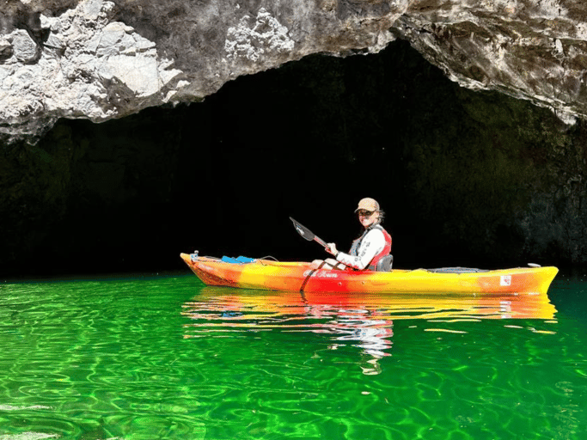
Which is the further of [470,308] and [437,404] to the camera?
[470,308]

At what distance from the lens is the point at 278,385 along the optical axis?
3394 millimetres

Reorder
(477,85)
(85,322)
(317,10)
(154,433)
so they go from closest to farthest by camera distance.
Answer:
(154,433)
(85,322)
(317,10)
(477,85)

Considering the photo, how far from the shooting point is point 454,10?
664 centimetres

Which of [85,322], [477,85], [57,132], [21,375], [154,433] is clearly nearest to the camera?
[154,433]

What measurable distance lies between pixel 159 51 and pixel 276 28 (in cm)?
118

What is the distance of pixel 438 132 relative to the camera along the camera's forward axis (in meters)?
12.4

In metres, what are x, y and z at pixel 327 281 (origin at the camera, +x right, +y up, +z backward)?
(0.34, -0.63, -7.16)

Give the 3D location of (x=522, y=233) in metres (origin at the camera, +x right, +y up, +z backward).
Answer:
(3.89, -0.23, -11.91)

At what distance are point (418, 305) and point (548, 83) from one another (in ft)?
10.1

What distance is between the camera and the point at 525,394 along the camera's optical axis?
322cm

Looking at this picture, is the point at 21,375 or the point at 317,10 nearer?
the point at 21,375

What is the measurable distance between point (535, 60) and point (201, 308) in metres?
4.32

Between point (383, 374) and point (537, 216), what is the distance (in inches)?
353

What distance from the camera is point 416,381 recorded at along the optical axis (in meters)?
3.45

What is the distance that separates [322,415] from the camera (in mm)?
2932

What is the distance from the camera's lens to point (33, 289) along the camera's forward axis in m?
8.10

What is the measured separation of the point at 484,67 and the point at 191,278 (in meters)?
4.62

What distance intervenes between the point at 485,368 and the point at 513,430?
0.98m

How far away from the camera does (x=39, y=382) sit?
3.46 m

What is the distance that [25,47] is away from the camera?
6.84 meters

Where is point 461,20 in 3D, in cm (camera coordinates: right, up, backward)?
(165, 195, -685)

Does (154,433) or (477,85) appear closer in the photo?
(154,433)
